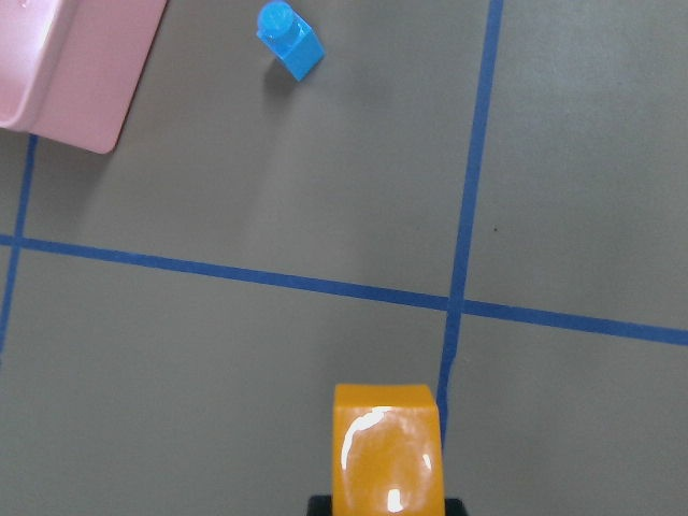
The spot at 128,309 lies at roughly 41.6 cm from the camera.
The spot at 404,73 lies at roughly 37.8 cm from the camera.
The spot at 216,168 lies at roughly 40.9 cm from the camera.
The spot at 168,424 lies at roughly 39.8 cm from the camera.
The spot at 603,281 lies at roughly 33.2 cm from the camera.
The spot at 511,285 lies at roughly 34.6 cm from the camera.
